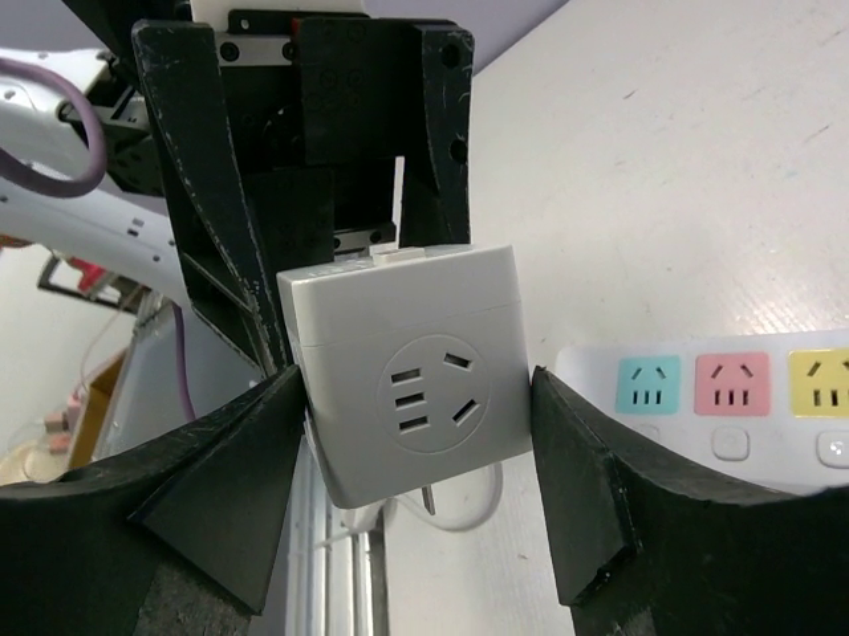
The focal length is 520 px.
Query: Would the power strip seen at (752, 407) need a longer hook than the white cube plug adapter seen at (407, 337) to pull it in to the camera?
Result: yes
Query: Suppose I flip the picture like a mirror. Where does the power strip land relative to the white cube plug adapter: right or left?
Result: left
Query: Which direction, left or right, would the white cube plug adapter need to go to end up on the other side of the power strip as seen by the camera?
Result: right
Query: To bring the camera into contact with one of the white cube plug adapter or the power strip, which needs less travel?
Result: the white cube plug adapter
